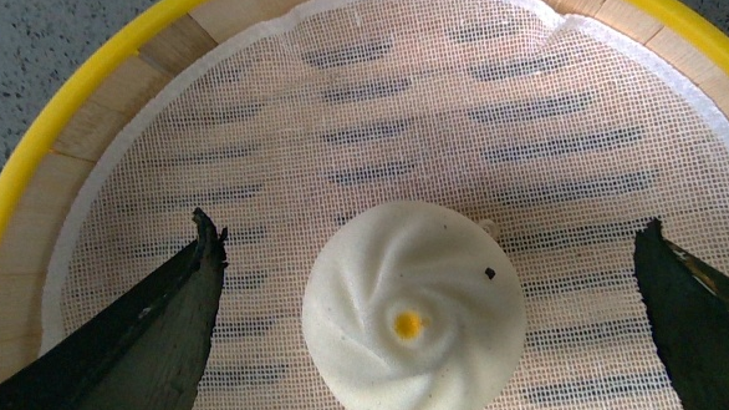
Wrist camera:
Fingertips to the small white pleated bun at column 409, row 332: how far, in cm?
2.2 centimetres.

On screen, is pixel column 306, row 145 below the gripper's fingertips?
No.

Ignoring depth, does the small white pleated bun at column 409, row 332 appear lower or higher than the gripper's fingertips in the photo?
Lower.

